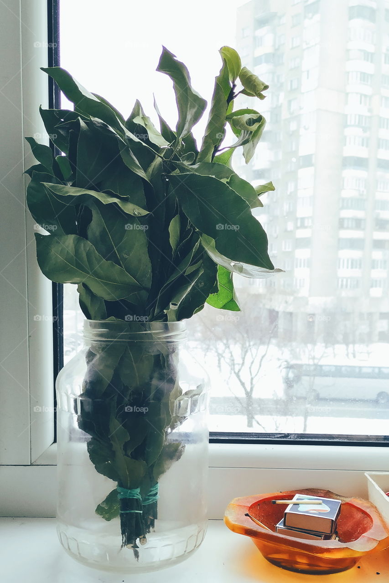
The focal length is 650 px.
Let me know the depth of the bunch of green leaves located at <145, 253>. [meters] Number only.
0.505
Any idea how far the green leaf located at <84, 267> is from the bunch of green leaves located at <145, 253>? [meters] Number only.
0.049
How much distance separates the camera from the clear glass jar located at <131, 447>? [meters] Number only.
0.511
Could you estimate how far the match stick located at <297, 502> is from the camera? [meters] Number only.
0.591
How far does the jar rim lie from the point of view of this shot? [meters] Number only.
0.524
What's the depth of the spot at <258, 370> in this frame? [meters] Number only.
0.701
